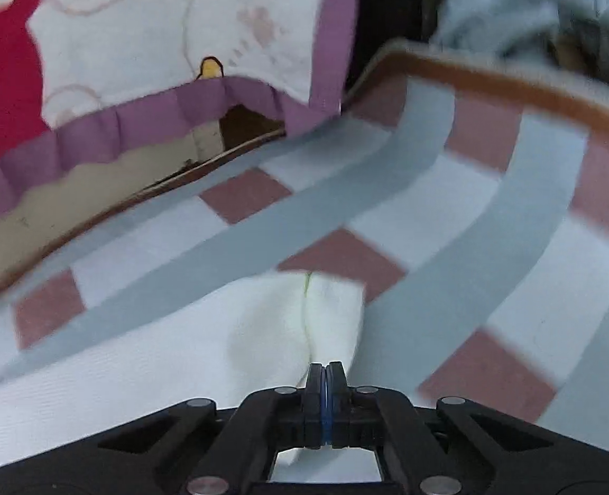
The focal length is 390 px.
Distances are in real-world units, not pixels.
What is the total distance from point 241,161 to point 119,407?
0.268m

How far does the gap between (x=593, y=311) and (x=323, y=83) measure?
0.888 feet

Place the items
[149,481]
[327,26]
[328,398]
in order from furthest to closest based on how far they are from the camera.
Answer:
[327,26] > [328,398] > [149,481]

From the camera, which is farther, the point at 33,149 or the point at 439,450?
the point at 33,149

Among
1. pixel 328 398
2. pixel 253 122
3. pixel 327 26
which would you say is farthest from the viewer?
pixel 253 122

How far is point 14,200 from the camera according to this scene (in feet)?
0.783

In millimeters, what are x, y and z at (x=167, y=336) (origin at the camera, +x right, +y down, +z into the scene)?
(-90, 57, 241)

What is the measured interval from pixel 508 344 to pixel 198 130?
1.002ft

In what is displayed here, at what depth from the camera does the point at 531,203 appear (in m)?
0.274

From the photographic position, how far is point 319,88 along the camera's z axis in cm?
30.8

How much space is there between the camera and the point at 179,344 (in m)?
0.234

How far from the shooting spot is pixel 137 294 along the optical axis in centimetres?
27.6

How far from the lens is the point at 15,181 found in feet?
0.769

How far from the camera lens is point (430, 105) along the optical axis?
345 mm

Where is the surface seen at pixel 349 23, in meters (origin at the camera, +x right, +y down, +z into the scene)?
(0.032, -0.174, 0.264)

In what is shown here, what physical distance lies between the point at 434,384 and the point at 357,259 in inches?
4.30

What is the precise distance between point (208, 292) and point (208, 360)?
5.9 centimetres

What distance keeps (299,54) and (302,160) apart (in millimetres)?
116

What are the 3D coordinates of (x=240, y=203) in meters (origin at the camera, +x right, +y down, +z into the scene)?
(-0.057, -0.040, 0.345)

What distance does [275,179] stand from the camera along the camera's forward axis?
0.365 metres

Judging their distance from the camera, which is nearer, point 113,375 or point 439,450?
point 439,450

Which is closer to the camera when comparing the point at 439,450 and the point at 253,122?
the point at 439,450

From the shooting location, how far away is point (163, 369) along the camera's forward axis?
0.730 feet
